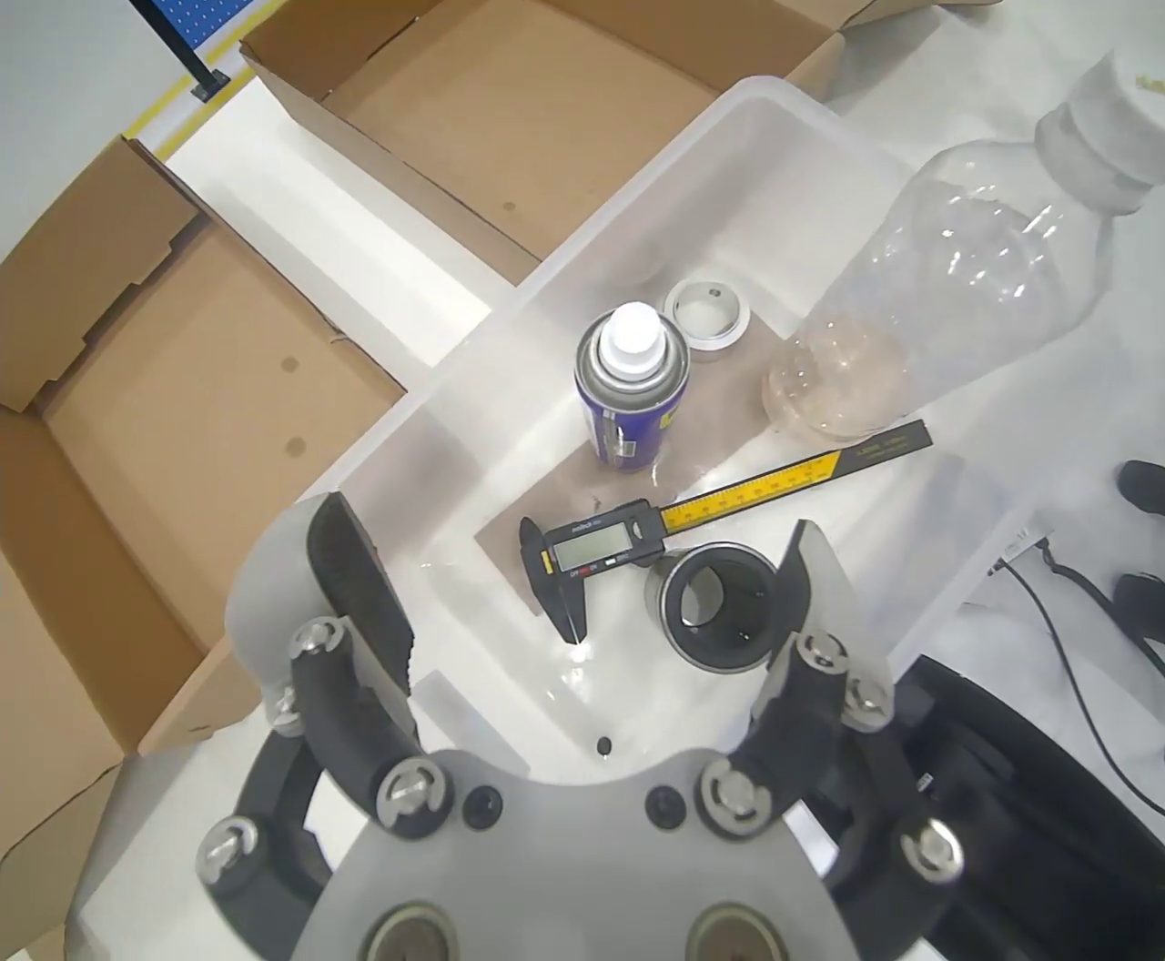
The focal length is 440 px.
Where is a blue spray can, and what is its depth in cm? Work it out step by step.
Location: (628, 400)
Endpoints: (575, 362), (677, 406)
Apparent span = √((677 - 575)² + (406 - 362)²) = 111 px
Actual span ≈ 4.2 cm
Distance = focal length · actual span / apparent span = 440 · 4.2 / 111 = 16.6 cm
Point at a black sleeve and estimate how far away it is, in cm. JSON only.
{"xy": [719, 605], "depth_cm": 23.3}
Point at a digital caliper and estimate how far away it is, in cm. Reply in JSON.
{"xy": [637, 541], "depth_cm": 22.9}
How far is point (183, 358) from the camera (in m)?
0.29
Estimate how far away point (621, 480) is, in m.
0.25
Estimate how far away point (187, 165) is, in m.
0.33
